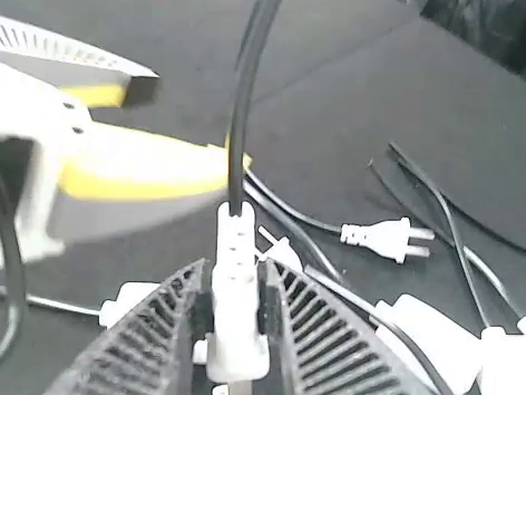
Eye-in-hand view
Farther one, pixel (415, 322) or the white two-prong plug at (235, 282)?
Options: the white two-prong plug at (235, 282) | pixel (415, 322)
pixel (415, 322)
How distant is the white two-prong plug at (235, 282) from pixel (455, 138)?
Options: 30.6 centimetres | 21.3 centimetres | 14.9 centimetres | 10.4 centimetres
30.6 centimetres
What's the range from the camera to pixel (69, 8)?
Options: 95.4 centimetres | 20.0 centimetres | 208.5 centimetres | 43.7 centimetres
43.7 centimetres
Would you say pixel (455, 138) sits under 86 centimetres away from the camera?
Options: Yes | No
Yes
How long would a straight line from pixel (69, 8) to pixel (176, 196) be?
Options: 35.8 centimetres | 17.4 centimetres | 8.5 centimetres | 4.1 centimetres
35.8 centimetres
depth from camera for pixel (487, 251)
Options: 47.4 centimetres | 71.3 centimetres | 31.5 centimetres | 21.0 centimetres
31.5 centimetres
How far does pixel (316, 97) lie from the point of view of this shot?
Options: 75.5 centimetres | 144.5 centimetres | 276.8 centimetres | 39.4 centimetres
39.4 centimetres
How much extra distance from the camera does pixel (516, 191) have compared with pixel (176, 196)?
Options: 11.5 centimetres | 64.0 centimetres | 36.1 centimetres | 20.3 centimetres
20.3 centimetres
